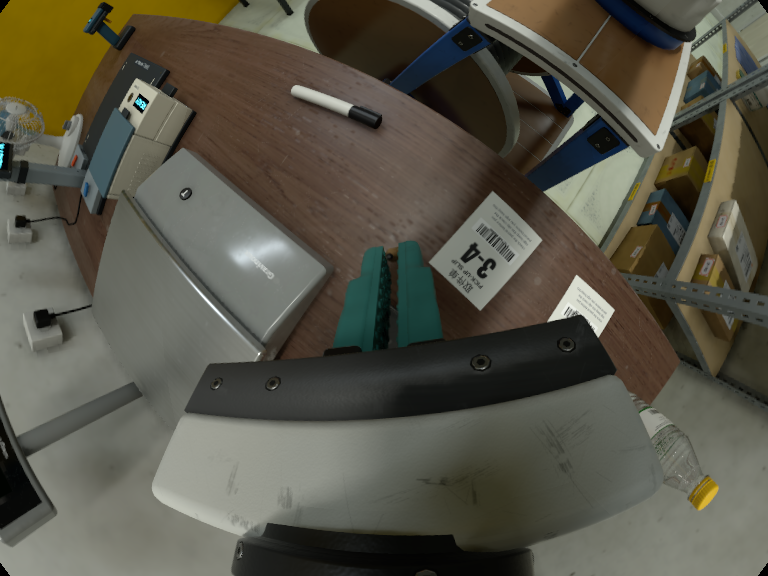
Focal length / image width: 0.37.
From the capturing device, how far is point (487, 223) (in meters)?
0.295

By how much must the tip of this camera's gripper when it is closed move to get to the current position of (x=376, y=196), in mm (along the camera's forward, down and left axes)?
(159, -89, 14)

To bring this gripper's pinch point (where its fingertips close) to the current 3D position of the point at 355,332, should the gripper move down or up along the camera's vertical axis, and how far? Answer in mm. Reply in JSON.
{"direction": "down", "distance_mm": 30}

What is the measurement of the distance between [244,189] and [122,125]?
0.254 meters

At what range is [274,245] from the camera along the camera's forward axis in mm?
285

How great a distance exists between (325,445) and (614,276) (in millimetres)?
380

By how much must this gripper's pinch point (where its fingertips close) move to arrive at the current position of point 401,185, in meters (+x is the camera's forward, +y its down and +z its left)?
(0.154, -0.100, -0.014)

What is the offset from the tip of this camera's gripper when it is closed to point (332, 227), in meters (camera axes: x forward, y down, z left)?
(0.171, -0.056, 0.066)

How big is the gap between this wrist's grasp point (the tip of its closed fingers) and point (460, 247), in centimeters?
17.2

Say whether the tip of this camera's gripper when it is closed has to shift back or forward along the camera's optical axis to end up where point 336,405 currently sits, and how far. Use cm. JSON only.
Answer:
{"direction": "back", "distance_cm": 9.5}

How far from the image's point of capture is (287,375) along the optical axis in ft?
0.221

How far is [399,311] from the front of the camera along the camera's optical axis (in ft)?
0.327

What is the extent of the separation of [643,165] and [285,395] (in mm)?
1531

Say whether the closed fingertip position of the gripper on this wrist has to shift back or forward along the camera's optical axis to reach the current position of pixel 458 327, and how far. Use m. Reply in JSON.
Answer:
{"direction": "forward", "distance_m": 0.162}

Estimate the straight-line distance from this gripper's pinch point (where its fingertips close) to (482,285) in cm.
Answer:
18.5

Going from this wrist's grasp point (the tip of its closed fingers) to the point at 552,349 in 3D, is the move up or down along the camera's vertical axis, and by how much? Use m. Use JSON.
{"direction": "down", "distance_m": 0.029}

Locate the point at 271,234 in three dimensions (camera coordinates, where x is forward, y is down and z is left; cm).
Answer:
(28.8, -5.8, 12.2)

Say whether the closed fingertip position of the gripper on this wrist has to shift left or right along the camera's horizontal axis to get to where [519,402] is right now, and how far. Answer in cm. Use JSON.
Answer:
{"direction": "right", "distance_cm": 2.0}

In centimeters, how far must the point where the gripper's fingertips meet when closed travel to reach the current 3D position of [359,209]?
18.3

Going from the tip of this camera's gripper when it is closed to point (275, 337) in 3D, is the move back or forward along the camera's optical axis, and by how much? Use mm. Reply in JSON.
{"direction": "forward", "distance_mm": 128}
